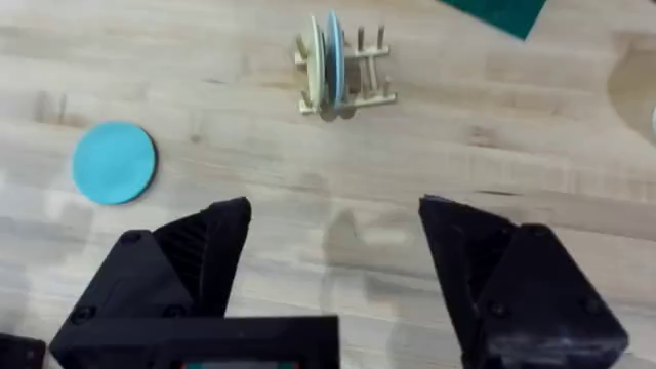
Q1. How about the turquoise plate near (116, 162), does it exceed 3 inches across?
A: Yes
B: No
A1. A

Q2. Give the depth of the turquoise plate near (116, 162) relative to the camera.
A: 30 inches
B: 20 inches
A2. B

